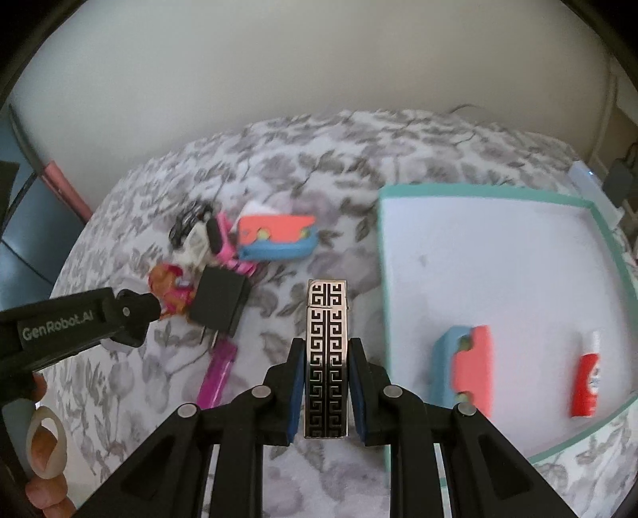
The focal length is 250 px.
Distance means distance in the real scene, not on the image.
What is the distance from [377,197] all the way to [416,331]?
0.445 feet

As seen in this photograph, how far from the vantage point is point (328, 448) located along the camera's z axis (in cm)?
14.1

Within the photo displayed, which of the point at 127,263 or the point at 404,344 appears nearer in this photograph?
the point at 404,344

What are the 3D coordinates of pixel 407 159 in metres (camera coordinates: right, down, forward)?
(0.101, -0.147, 0.259)

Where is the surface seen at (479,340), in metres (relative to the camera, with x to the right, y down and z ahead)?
(0.101, 0.039, 0.132)

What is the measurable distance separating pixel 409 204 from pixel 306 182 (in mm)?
130

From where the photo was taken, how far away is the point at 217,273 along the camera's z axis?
19.1 cm

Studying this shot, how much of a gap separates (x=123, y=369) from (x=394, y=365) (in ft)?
0.960

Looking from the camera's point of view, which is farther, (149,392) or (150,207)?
(150,207)

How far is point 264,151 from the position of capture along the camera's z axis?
348 mm

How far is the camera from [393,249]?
204 millimetres

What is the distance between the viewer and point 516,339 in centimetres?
14.1

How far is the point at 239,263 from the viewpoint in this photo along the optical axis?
0.668 ft

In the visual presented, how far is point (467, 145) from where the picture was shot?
0.263m

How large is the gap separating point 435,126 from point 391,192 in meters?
0.219

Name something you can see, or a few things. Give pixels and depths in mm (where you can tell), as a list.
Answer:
- blue-and-coral block [275, 236]: 199 mm
- small red tube [586, 382]
- teal-rimmed white tray [602, 228]
- black charger [217, 302]: 184 mm

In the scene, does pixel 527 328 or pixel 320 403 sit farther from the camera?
pixel 527 328

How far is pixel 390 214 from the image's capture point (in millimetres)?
221
